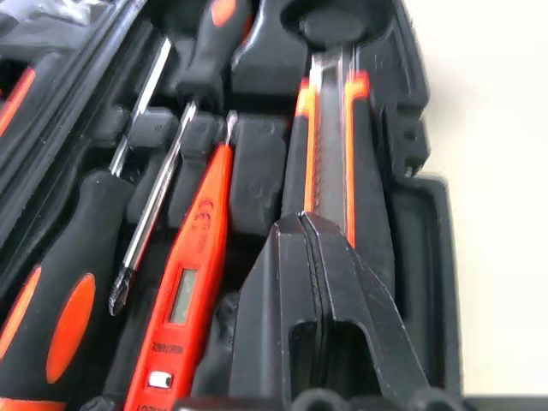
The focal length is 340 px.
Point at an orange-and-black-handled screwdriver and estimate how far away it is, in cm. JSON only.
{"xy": [177, 330], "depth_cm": 9.6}
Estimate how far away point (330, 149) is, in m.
0.124
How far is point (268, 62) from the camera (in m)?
0.157
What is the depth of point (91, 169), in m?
0.134
